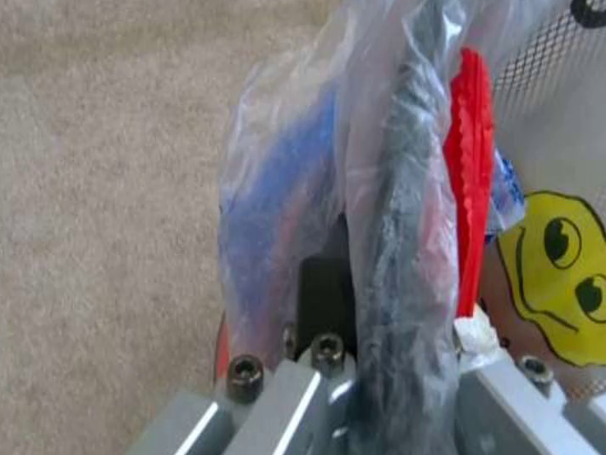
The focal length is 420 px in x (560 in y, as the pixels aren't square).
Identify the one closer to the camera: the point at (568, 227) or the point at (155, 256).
the point at (568, 227)
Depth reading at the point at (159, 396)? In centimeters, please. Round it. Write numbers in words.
thirty-nine centimetres
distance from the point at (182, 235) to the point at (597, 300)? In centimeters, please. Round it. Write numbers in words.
thirty-nine centimetres
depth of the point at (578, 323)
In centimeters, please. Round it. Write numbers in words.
twenty centimetres
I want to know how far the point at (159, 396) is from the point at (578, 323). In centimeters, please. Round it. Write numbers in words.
thirty-four centimetres
